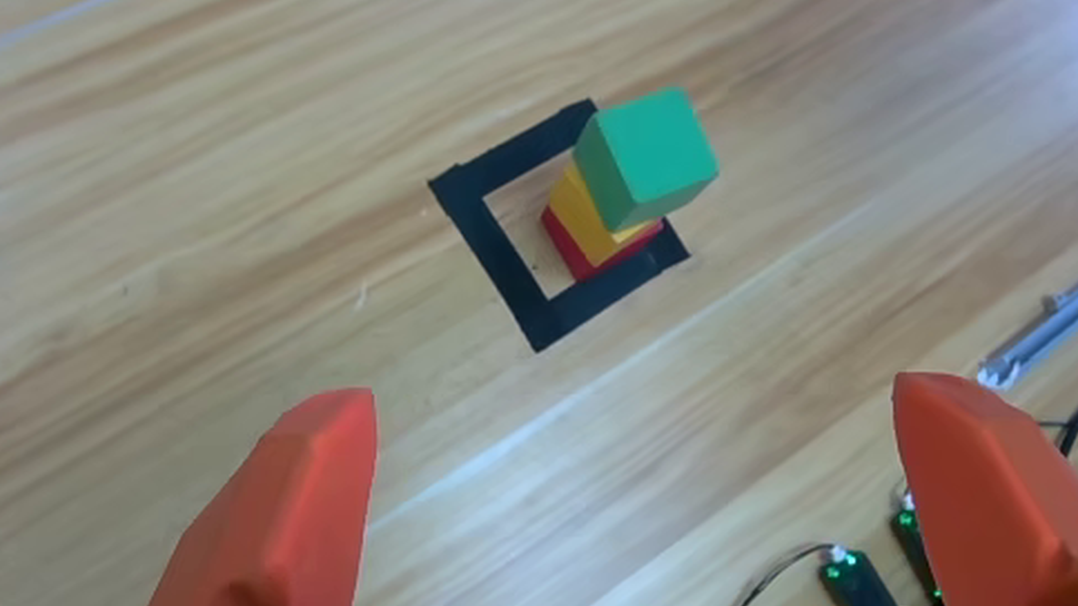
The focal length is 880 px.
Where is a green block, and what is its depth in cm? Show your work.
Pixel: (642, 152)
Endpoints: (586, 184), (703, 130)
Size in pixels = sqrt((703 - 586)**2 + (184 - 130)**2) = 129 px
True size ~ 5.4 cm
Distance from the camera = focal length * true size / size in pixels = 880 * 5.4 / 129 = 36.8 cm
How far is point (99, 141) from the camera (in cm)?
40.9
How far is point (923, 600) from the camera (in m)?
0.474
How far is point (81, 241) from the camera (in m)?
0.400
